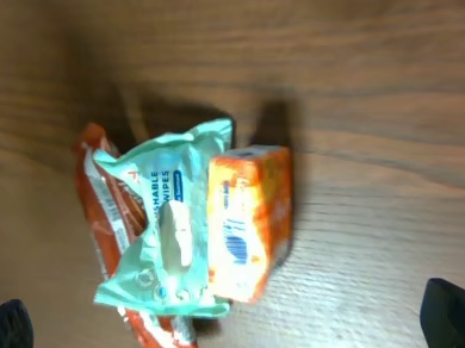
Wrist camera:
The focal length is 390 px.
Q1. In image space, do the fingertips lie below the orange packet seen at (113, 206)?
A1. Yes.

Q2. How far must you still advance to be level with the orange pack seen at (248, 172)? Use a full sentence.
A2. For the fingertips to be even with the orange pack seen at (248, 172), the arm must advance 3.8 inches.

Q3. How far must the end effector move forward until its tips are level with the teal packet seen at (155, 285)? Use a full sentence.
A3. Along the gripper's pointing direction, the teal packet seen at (155, 285) lies ahead of the fingertips by 4.5 inches.

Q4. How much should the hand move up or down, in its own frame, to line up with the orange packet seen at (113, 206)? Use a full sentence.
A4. For the arm to point straight at the orange packet seen at (113, 206), its up/down shift in the gripper frame is 2.0 inches down.

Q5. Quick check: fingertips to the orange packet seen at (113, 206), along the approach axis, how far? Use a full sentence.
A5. The fingertips would draw level with the orange packet seen at (113, 206) after a forward move of 6.1 inches.

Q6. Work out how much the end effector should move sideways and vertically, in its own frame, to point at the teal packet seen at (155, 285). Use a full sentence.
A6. The alignment correction needed for the teal packet seen at (155, 285) in the gripper frame is 1.4 inches left and 3.3 inches down.

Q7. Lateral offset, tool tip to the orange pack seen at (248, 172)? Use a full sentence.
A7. For the fingers to line up with the orange pack seen at (248, 172), the hand should shift 0.6 inches right.

